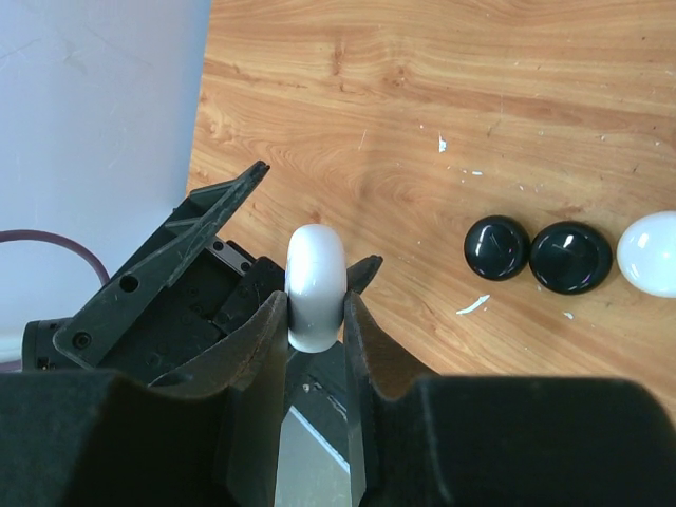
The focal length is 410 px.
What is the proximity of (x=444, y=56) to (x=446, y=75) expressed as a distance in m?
0.02

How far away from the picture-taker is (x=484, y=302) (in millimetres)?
327

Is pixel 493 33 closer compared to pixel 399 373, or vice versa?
pixel 399 373

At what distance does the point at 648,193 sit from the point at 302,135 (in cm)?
34.4

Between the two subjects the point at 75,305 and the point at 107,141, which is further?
the point at 75,305

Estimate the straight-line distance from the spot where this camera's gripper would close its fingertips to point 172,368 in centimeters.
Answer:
9.9

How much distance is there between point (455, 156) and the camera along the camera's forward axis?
34.1cm

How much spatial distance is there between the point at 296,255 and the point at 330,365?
0.34m

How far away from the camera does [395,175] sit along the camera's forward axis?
386 millimetres

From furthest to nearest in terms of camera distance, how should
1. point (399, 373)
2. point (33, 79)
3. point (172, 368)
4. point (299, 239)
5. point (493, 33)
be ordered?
point (33, 79)
point (493, 33)
point (172, 368)
point (299, 239)
point (399, 373)

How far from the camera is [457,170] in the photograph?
1.113ft

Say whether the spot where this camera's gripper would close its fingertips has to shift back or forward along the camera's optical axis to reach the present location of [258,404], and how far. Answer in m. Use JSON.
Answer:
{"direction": "back", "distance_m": 0.062}

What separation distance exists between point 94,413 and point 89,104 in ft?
2.33

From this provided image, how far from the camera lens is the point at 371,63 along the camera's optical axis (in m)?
0.40

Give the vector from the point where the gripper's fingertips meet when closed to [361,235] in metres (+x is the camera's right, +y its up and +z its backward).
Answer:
(0.034, 0.036, -0.272)

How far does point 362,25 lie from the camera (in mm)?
409

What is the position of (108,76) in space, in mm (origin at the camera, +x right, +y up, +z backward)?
(-339, 261, -609)

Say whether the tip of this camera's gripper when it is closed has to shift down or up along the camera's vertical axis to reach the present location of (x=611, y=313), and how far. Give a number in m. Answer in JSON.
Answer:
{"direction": "down", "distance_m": 0.021}

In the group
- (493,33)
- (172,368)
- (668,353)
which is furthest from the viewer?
(493,33)

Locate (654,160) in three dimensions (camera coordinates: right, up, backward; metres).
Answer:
(0.192, 0.055, -0.245)

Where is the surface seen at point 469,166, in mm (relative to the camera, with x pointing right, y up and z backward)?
(109, 68, -332)

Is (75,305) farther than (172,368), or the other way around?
(75,305)

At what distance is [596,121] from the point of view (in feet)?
0.87

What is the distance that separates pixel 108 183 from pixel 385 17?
1.692ft

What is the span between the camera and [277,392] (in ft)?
0.38

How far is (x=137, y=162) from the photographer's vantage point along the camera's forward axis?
684mm

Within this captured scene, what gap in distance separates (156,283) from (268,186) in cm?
36.7
